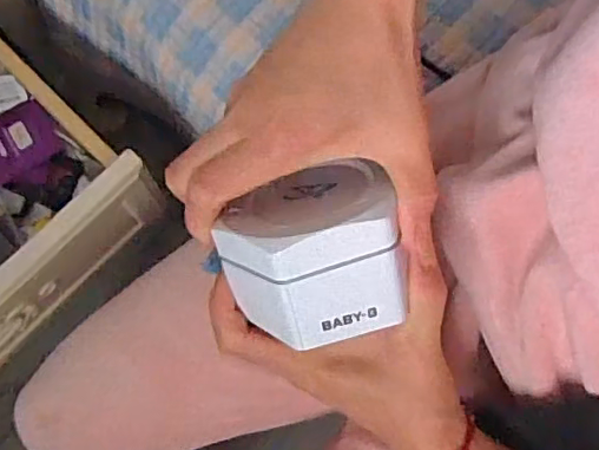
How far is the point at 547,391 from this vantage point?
1.129 ft

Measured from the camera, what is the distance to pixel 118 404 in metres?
0.43

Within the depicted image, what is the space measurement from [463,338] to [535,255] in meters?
0.07

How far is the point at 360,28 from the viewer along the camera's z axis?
292mm

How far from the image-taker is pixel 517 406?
357 mm

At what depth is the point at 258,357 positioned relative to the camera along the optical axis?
0.33 metres

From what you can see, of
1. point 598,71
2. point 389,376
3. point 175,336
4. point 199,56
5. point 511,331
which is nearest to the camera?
point 598,71

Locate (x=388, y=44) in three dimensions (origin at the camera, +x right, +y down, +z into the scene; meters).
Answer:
(0.038, -0.077, 0.291)

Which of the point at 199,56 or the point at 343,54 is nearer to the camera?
the point at 343,54

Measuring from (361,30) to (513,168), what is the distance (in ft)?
0.37

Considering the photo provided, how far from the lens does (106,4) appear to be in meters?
0.56

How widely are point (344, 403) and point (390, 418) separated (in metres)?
0.02

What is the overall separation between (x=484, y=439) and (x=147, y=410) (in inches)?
8.58

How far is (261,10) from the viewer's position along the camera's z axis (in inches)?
21.27

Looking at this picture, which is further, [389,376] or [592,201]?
[389,376]

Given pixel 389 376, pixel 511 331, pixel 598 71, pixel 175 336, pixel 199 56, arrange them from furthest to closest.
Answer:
1. pixel 199 56
2. pixel 175 336
3. pixel 511 331
4. pixel 389 376
5. pixel 598 71

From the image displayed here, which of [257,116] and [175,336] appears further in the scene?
[175,336]

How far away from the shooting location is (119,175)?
487mm

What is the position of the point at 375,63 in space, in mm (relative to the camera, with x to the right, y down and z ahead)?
(32, -69, 290)

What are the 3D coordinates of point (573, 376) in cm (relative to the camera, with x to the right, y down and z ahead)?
(13.6, 7.5, 33.5)

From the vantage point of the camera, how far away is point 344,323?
305 mm

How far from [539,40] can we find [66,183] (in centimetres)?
39.2
